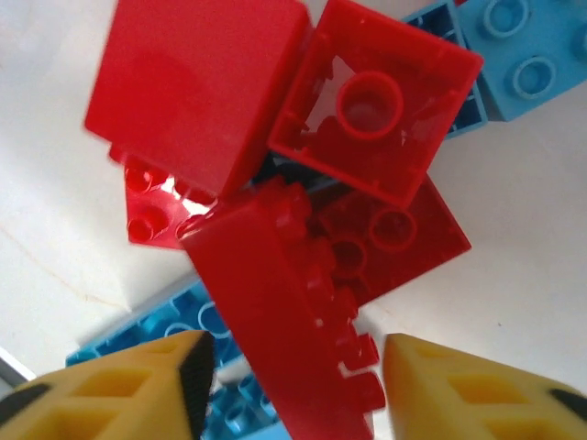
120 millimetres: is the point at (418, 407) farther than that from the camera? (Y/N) N
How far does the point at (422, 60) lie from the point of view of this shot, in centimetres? Its depth is about 7.0 centimetres.
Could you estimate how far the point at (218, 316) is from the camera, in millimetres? The point at (218, 316) sits about 121 millimetres away.
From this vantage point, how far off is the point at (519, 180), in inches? Maybe 4.5 inches.
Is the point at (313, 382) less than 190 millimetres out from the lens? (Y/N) Y
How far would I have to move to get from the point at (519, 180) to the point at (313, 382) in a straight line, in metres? Close to 0.090 metres.
